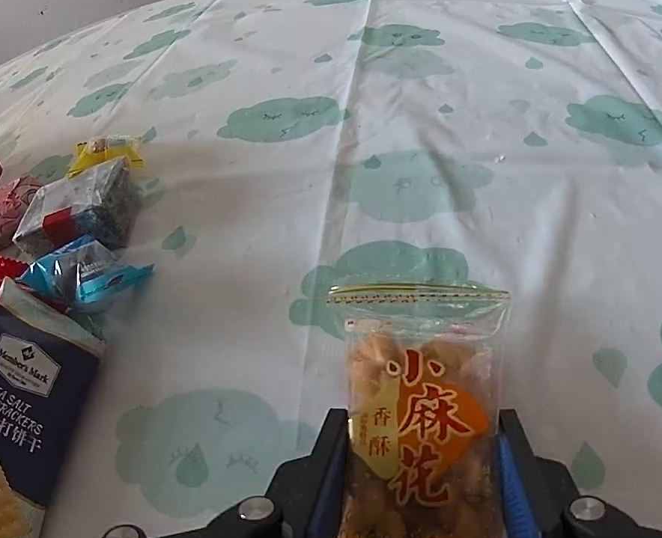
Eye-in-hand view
Query: I'd like the distance from the camera to the point at column 602, row 477. Report lengths in centimeters. Digits only.
Result: 10.3
Query: I'd like the distance from the camera to the point at column 317, row 233. Report lengths in centimeters. Digits only.
Result: 18.1
Query: I'd like the distance from the camera to the point at column 647, row 100. Report lengths in centimeters. Digits only.
Result: 21.1
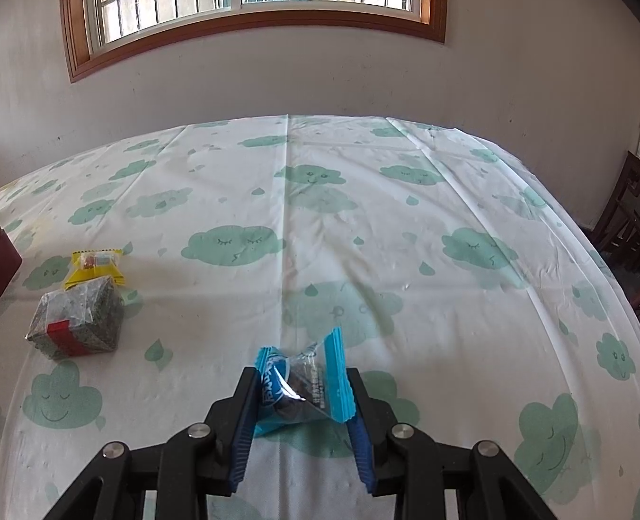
Query: I'd like the distance from the camera to the point at column 102, row 112. Report lengths in centimeters. Digits only.
Result: 89.1
Query: I'd like the distance from the camera to the point at column 403, row 407. Report lengths in centimeters. Digits only.
Result: 11.6
Query: I'd like the distance from the camera to the point at column 517, row 353. Report lengths in centimeters. Digits only.
Result: 13.7
